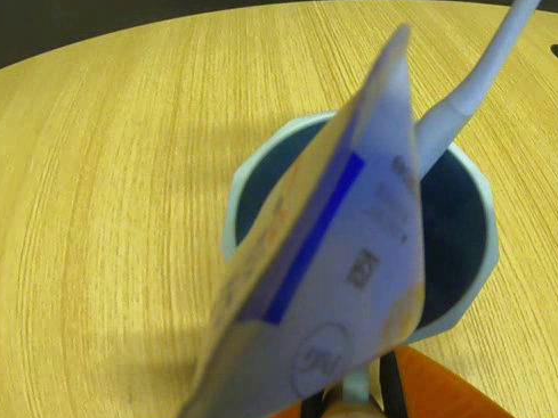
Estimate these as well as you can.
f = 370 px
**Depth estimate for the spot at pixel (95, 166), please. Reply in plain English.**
Maybe 33.1 cm.

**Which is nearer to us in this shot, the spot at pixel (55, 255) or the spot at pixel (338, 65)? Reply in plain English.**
Looks like the spot at pixel (55, 255).

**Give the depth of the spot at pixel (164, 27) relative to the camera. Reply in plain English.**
I'd say 45.6 cm.

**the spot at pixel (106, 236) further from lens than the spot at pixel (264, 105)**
No.

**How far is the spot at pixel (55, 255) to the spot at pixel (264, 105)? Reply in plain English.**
approx 25.3 cm

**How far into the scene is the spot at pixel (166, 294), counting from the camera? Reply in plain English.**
Roughly 26.3 cm from the viewpoint.

